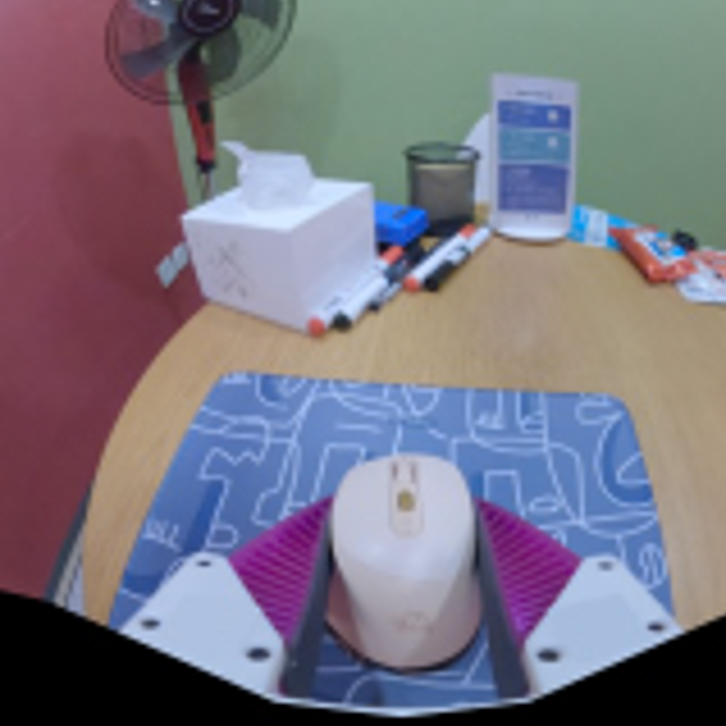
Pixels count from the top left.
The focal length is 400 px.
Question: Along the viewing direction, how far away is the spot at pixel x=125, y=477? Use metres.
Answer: The depth is 0.234 m.

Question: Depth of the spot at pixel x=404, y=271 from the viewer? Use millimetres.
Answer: It's about 372 mm away.

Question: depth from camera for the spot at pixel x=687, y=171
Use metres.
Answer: Looks like 0.861 m.

